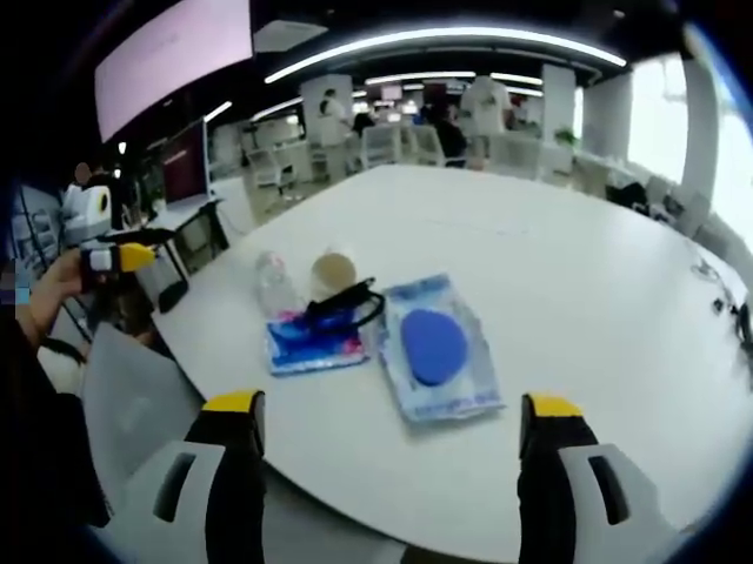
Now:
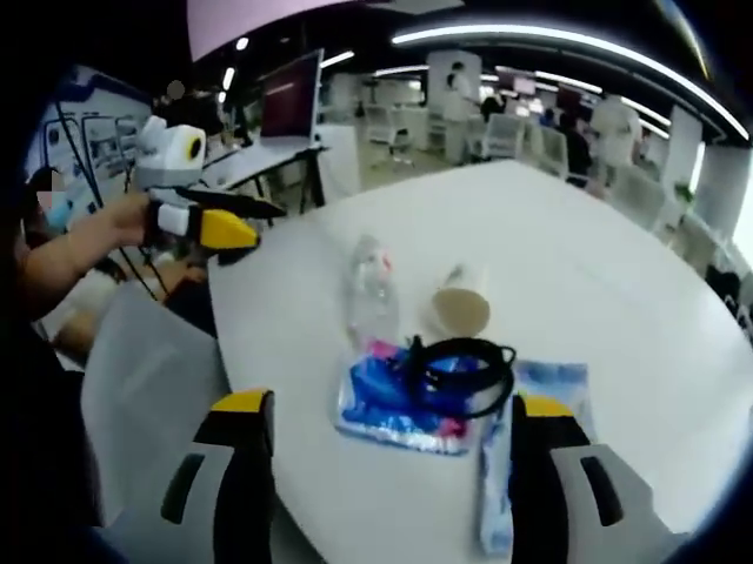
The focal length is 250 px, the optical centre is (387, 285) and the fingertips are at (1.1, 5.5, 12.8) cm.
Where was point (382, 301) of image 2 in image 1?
[278, 283]
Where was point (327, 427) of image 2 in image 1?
[266, 376]
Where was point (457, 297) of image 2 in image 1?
[326, 262]
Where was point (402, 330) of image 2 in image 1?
[300, 300]
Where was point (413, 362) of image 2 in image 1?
[309, 311]
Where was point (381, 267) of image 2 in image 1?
[275, 264]
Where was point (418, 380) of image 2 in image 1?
[316, 319]
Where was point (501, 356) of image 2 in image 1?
[366, 286]
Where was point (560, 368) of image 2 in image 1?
[422, 282]
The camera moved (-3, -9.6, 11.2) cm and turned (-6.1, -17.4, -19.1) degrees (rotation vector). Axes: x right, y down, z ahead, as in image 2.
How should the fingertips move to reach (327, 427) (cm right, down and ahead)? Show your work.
Same point in image 1: (266, 376)
Lens distortion: too large to triangulate
Depth ~ 21.4 cm
Right of the camera ~ -5.9 cm
Down from the camera ~ 14.0 cm
From the fingertips = (right, down, depth) - fingertips = (-5.9, 14.0, 21.4) - (1.1, 5.5, 12.8) = (-7.0, 8.5, 8.6) cm
Is that point where the fingertips would close? no
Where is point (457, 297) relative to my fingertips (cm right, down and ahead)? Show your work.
Same point in image 1: (326, 262)
Lens distortion: small
With the camera's turn undone = (326, 262) rotated by (6.1, 17.4, 19.1) degrees = (417, 230)
Parallax in y = 230 - 297 = -67 px
Pixels from centre = 230 - 285 = -55 px
Depth = (focal length * move down - pixels from centre * move ahead) / parallax = (250 * (-9.6) - (-55) * 11.2) / (-67) = (-2400 - (-616)) / (-67) = -1784 / (-67) = 26.6 cm
Right of the camera ~ 7.6 cm
Down from the camera ~ 1.3 cm
From the fingertips = (right, down, depth) - fingertips = (7.6, 1.3, 26.6) - (1.1, 5.5, 12.8) = (6.5, -4.2, 13.8) cm
Is that point where the fingertips would close? no
